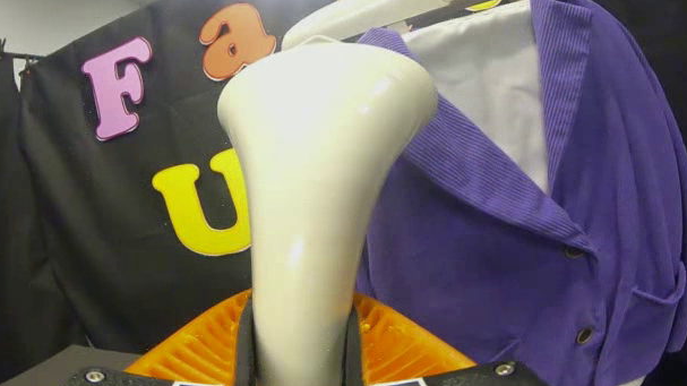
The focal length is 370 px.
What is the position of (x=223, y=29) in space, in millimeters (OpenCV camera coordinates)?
(-331, -517, 901)

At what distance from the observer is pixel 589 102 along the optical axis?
265 mm

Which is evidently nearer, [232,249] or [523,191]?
[523,191]

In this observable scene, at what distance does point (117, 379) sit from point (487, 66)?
34.8 cm

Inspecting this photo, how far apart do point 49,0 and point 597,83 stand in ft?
8.190

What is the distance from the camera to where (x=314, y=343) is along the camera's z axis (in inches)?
4.32

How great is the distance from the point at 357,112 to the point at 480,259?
242 millimetres

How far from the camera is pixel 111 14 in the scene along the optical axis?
6.567 ft

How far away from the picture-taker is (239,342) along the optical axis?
0.102 metres

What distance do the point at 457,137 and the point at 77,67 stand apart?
118.5 cm

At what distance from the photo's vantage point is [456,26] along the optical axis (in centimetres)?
29.5

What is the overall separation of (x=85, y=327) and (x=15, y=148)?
712 millimetres

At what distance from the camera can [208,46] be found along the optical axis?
2.976ft

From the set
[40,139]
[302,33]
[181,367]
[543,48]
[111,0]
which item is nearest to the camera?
[181,367]

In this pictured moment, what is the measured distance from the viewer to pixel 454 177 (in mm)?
286

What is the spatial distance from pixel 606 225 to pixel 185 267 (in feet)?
3.133

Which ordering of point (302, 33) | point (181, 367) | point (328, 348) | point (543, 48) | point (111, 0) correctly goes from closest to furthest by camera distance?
point (181, 367) → point (328, 348) → point (543, 48) → point (302, 33) → point (111, 0)

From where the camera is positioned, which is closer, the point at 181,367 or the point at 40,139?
the point at 181,367

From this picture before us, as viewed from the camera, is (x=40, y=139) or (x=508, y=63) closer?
(x=508, y=63)

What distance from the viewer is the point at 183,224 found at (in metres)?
0.929

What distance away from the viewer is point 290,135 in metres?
0.119

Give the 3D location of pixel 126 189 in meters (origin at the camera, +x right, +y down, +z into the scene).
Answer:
(-0.606, 0.010, 0.921)

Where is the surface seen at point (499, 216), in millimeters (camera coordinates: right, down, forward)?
(125, 26, 280)
